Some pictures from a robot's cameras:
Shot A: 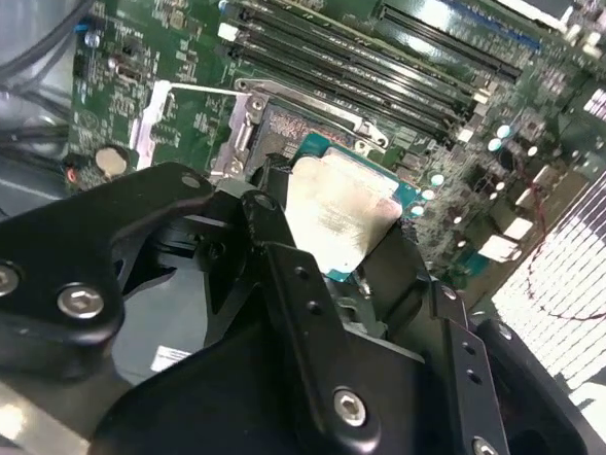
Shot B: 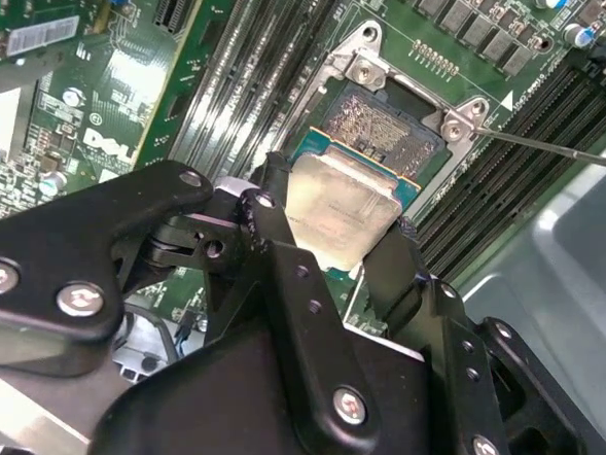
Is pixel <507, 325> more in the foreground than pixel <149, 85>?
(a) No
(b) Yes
b
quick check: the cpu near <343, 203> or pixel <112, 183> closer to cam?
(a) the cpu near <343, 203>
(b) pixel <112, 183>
b
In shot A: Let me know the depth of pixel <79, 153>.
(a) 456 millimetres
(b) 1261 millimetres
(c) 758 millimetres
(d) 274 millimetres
d
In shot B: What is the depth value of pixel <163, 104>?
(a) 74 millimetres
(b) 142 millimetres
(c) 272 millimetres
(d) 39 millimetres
b
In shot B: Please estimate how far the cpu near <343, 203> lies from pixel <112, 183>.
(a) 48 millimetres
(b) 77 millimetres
b
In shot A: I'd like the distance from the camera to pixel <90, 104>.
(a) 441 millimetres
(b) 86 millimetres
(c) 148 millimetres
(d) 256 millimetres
d
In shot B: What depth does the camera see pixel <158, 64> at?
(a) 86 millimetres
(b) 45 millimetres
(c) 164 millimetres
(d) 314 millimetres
c
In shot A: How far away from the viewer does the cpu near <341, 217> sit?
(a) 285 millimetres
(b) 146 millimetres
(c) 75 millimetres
b
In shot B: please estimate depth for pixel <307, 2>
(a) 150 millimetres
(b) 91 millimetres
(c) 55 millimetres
a
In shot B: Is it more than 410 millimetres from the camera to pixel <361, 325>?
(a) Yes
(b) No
b
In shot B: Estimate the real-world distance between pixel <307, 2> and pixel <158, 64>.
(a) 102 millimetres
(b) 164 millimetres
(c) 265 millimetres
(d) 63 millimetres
d
